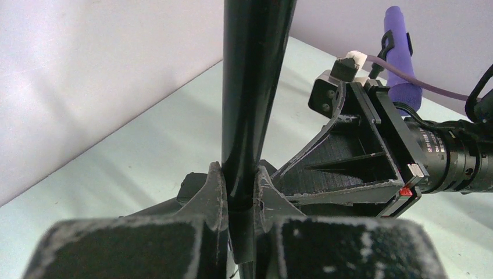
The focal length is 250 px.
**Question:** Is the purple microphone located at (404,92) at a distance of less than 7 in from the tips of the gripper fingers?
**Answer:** no

